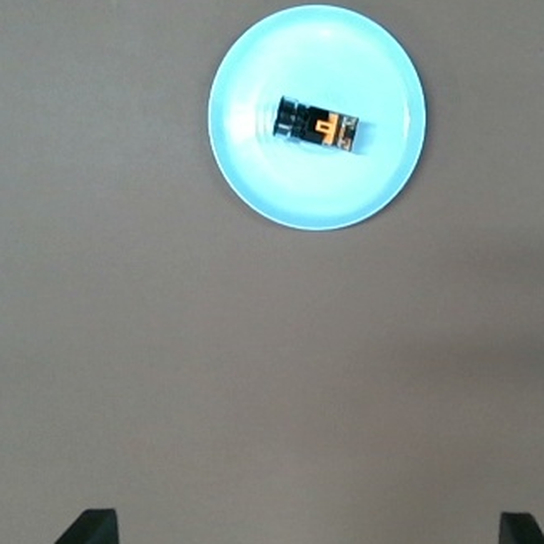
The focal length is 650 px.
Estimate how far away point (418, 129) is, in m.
0.552
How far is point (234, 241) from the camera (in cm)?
58.9
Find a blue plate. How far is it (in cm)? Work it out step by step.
Position in the image: (322, 55)
Edges: (317, 5), (317, 229)
Apparent size = 229 − 5 = 224 px
Physical size ≈ 18.5 cm
Distance from the camera = focal length × physical size ÷ apparent size = 650 × 18.5 ÷ 224 = 53.7 cm
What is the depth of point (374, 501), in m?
0.635
